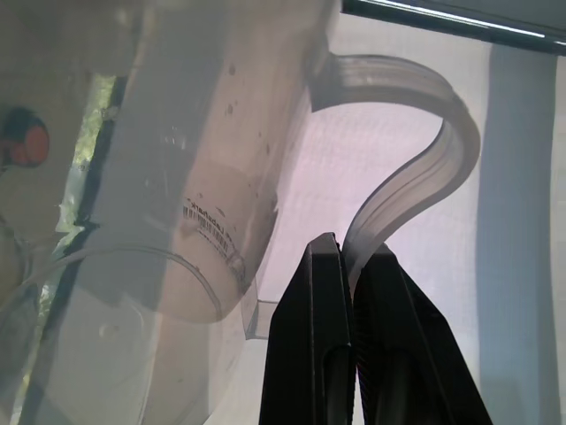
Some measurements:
Question: What depth does the camera see pixel x=429, y=343 at, in centimetres? Just the number.
Answer: 6.3

Question: Tell me the distance from the viewpoint to pixel x=393, y=337. Use centimetres. Just the number.
Answer: 6.2

Question: Please compute the straight-line distance between pixel x=323, y=335 and pixel x=346, y=326. Use centimetres. Just the number.
Answer: 0.5

Question: Compute the depth of pixel x=348, y=349 in camera coordinates. Use centimetres. Just the number.
Answer: 6.2

Question: Estimate the distance that separates pixel x=348, y=349 and pixel x=393, y=337. Use centimetres. Just the number.
Answer: 0.8

Question: what is distance of pixel x=346, y=326 to the camera
Use centimetres. Just the number.
Answer: 6.4

